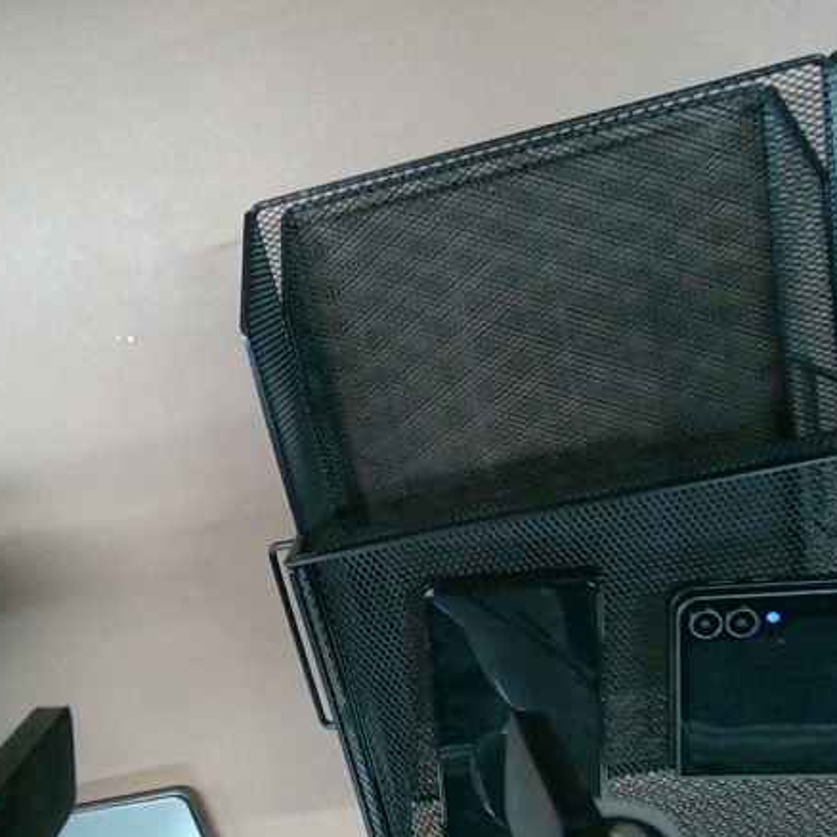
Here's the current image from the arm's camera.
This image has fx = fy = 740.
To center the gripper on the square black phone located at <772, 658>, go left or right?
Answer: Right
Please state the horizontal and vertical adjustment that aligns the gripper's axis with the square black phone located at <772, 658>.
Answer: Right: 17.6 centimeters, then down: 3.0 centimeters
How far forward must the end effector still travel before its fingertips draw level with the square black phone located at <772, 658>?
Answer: About 11.5 centimeters
